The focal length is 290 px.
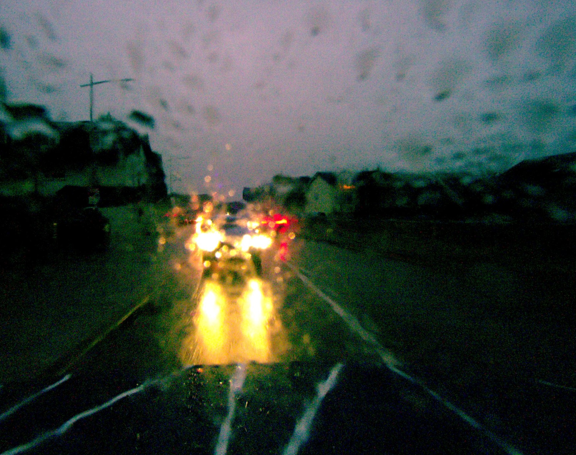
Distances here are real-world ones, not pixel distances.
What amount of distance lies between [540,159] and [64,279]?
50.7 metres

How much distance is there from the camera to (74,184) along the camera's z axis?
71.1 feet

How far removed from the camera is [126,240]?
1650 centimetres

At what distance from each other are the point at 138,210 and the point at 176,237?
3.78 meters

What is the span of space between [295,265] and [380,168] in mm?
42401

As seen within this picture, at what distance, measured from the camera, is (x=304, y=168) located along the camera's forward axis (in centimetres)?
7827

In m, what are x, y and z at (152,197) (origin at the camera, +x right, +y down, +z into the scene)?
(-10.33, -2.21, 20.58)

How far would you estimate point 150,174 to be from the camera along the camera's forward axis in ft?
109

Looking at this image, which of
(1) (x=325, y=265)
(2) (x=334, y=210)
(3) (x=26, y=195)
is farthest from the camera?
(2) (x=334, y=210)

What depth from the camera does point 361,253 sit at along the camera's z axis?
12110 mm

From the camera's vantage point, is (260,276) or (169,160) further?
(169,160)

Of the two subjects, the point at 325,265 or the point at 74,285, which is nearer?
the point at 74,285

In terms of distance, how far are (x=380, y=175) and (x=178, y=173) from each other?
31759 millimetres

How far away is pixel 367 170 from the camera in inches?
1953

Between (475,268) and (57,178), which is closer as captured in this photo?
(475,268)

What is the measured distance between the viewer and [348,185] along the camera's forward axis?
55.9m

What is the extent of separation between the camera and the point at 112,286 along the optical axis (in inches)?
247

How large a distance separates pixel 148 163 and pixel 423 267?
104 ft

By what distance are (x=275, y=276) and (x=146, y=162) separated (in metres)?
30.0

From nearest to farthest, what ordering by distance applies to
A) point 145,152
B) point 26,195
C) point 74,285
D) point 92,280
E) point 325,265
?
point 74,285
point 92,280
point 325,265
point 26,195
point 145,152

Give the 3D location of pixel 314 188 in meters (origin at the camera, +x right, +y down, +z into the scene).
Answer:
(4.95, -8.04, 60.27)

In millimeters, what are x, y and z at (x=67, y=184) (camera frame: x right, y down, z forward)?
(-18370, -3559, 21521)

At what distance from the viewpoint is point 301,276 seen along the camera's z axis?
790 centimetres
